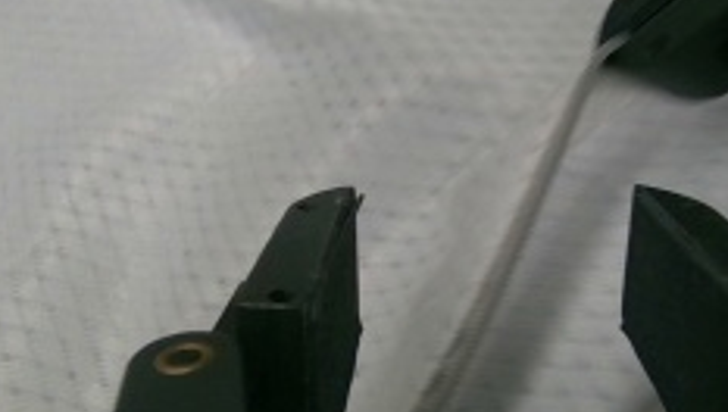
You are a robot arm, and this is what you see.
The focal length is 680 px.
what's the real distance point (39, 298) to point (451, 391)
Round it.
10 centimeters
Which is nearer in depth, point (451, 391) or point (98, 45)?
Point (451, 391)
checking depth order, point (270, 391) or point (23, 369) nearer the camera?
Point (270, 391)
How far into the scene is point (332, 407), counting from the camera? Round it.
8 centimeters
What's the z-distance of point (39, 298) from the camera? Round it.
17 centimeters
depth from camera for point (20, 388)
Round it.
16 centimeters
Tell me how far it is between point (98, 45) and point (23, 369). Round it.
10 centimeters
